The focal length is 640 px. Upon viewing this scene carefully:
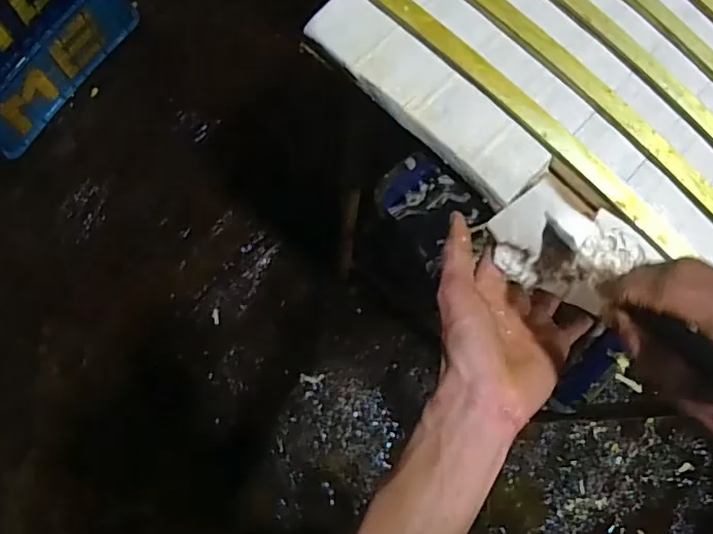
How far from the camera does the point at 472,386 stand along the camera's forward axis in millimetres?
356

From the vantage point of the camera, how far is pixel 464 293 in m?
0.377

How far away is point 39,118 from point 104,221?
332 millimetres

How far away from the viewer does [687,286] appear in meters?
0.265

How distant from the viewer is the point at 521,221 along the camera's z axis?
0.392 metres

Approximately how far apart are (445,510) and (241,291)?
3.500 feet

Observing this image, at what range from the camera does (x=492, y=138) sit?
40.0 cm

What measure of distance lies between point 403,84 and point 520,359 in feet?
0.634

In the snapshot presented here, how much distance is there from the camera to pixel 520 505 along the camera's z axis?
128.4 centimetres

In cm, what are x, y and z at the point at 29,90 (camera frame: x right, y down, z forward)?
(-77.0, -40.7, 128.0)

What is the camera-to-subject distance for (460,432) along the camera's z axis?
1.145ft

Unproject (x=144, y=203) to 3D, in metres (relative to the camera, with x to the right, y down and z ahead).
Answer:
(-0.493, -0.151, 1.407)

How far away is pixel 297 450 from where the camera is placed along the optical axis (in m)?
1.289

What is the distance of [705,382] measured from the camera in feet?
0.863

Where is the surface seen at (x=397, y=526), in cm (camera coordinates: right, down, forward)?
(1.8, 14.3, 33.4)
